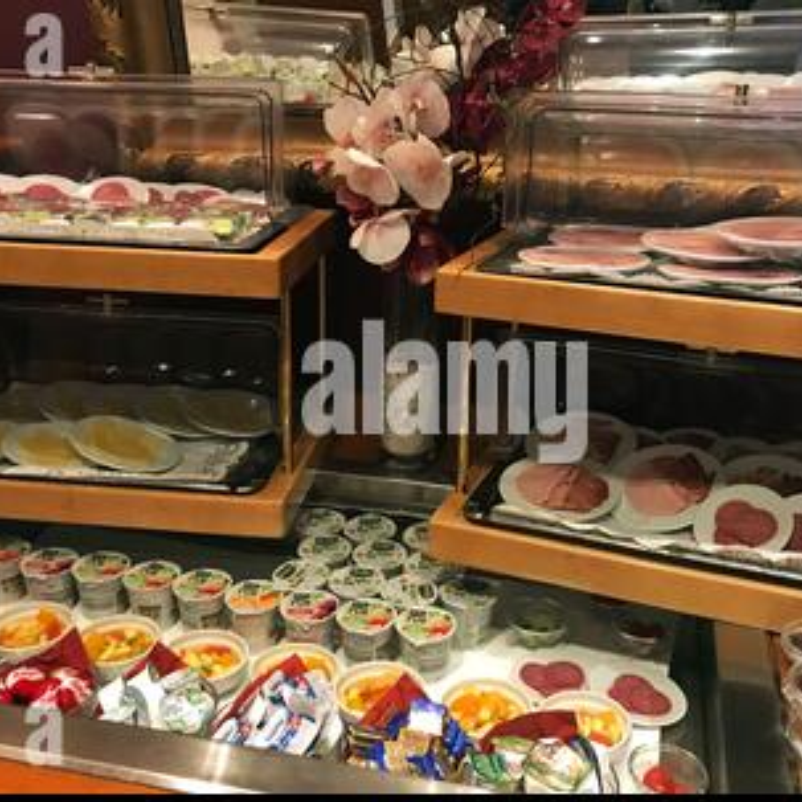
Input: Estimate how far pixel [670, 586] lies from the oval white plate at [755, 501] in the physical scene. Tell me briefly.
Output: My estimate is 0.17 m.
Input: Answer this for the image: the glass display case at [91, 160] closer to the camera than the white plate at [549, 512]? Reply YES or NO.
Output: NO
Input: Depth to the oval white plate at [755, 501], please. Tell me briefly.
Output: It's 1.66 m away.
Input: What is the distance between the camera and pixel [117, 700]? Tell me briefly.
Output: Maybe 1.56 m.
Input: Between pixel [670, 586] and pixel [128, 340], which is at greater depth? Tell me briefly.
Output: The more distant is pixel [128, 340].
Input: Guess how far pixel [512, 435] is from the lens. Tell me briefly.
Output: Pixel [512, 435] sits about 1.86 m away.
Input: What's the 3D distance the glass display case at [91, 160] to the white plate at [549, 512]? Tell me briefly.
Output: Somewhere around 0.80 m.
